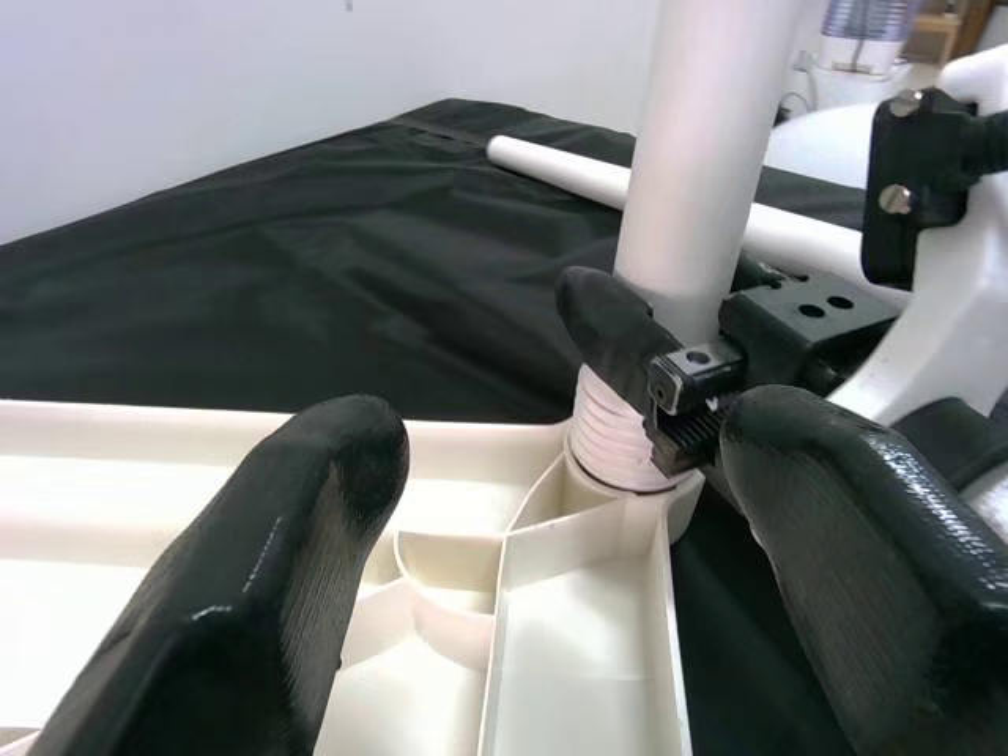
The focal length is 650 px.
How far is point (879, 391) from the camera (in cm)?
14.4
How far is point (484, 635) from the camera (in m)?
0.20
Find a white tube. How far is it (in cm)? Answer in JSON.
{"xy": [722, 54], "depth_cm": 16.1}
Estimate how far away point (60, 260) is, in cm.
48.6
